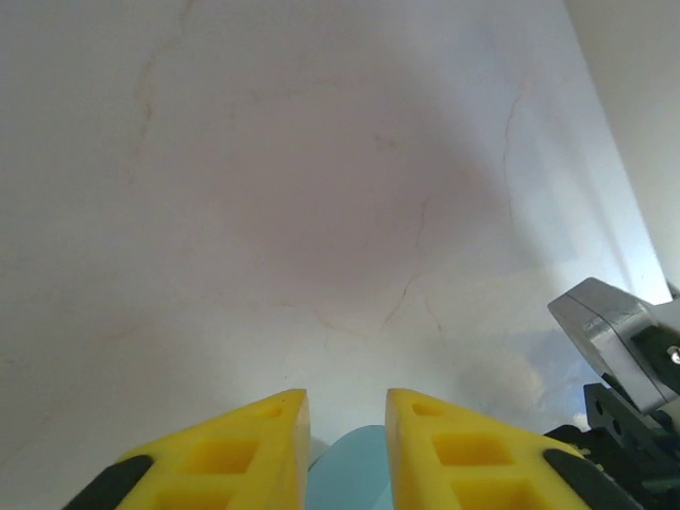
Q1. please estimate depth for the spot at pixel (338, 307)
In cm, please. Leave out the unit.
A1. 20.6

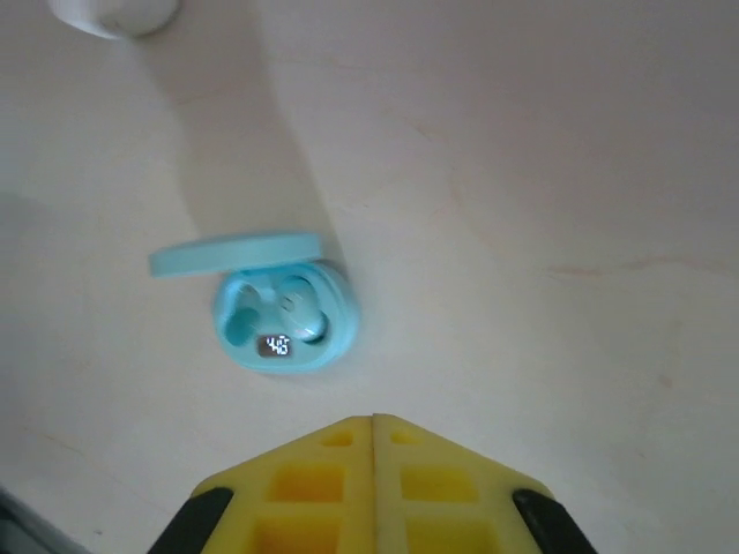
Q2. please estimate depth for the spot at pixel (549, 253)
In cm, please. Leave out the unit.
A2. 14.0

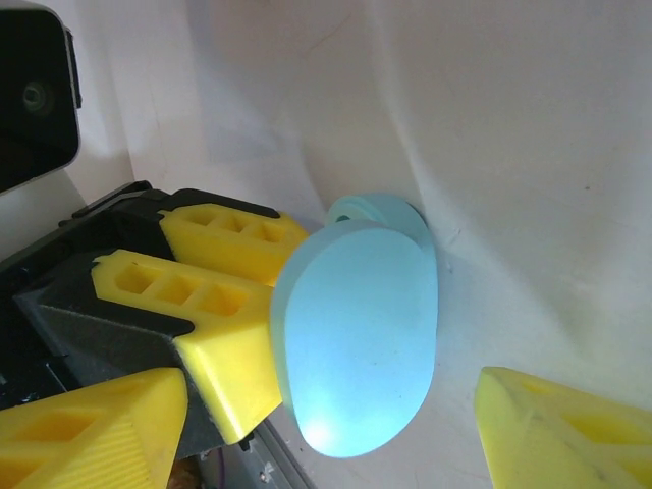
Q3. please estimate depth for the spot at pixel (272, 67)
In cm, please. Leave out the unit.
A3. 16.6

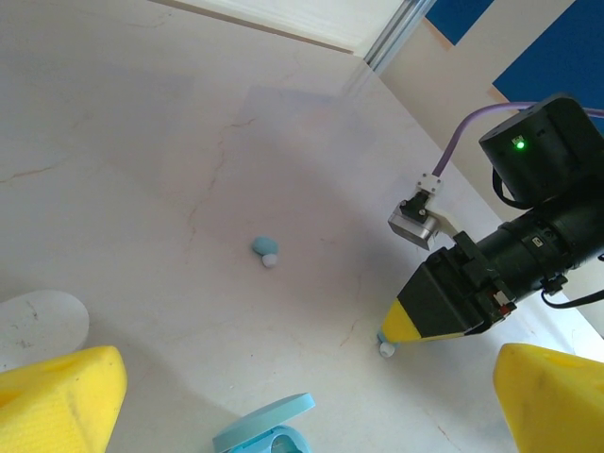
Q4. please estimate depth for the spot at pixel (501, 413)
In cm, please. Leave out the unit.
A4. 34.8

